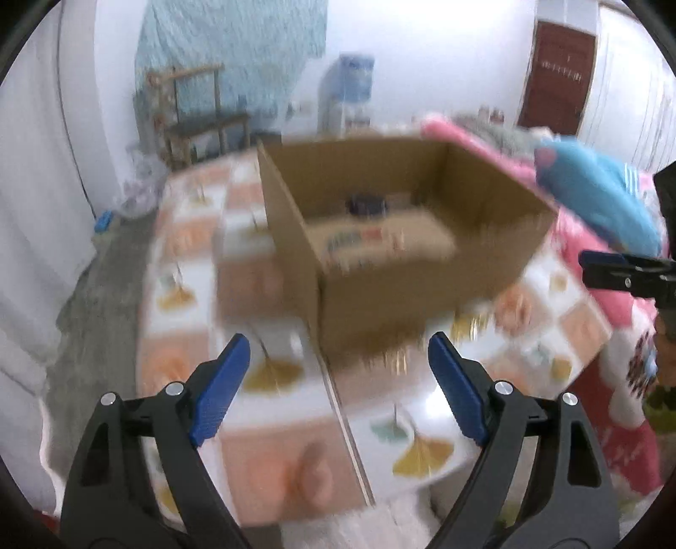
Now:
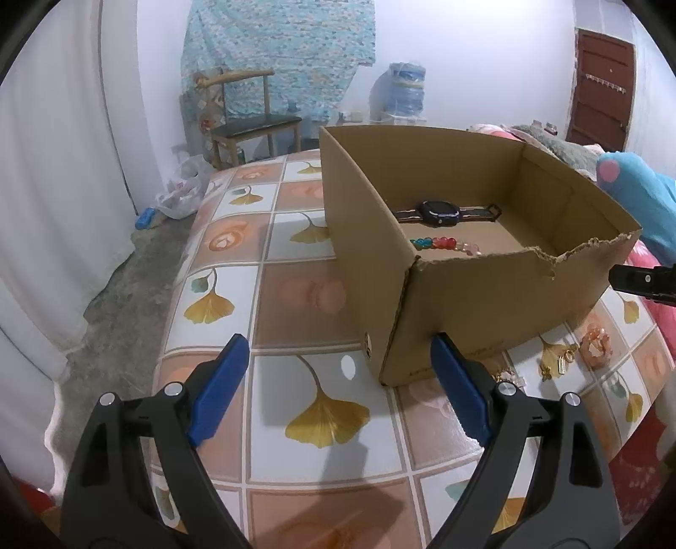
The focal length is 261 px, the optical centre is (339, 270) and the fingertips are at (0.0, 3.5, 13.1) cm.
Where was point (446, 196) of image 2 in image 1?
[375, 191]
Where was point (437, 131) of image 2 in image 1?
[364, 141]
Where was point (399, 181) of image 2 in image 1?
[329, 183]
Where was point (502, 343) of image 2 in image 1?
[420, 315]
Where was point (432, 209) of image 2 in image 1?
[360, 205]
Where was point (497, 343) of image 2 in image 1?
[415, 316]
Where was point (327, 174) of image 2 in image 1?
[264, 185]
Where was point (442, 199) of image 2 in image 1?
[371, 195]
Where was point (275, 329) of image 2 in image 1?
[230, 314]
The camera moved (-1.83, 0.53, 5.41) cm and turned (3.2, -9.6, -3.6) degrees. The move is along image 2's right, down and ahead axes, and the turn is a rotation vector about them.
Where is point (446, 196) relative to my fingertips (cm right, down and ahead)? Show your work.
Match in image 1: (375, 191)
Lens distortion: too large to triangulate
Depth ≈ 31.1 cm
Right of the camera ≈ 14.0 cm
Down from the camera ≈ -9.6 cm
From the fingertips = (right, down, depth) - fingertips = (14.0, -9.6, 31.1) - (0.0, 3.5, 13.1) = (14.0, -13.1, 18.0) cm
Between the fingers? no
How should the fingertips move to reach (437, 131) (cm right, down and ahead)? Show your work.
Match in image 1: (364, 141)
Lens distortion: too large to triangulate
Depth ≈ 25.1 cm
Right of the camera ≈ 11.2 cm
Down from the camera ≈ -15.8 cm
From the fingertips = (right, down, depth) - fingertips = (11.2, -15.8, 25.1) - (0.0, 3.5, 13.1) = (11.2, -19.3, 12.0) cm
Between the fingers? no
